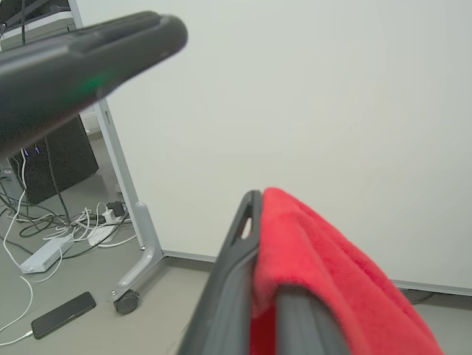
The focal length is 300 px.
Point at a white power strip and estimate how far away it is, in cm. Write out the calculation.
Position in the image: (44, 258)
Edge pixels: (27, 273), (70, 235)
Span in pixels = √((70 - 27)² + (273 - 235)²) = 57 px
Real span ≈ 20.9 cm
Depth = focal length · real span / span in pixels = 300 · 20.9 / 57 = 110.0 cm
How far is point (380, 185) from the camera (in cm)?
60.6
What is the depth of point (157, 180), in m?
0.82
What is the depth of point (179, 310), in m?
0.81
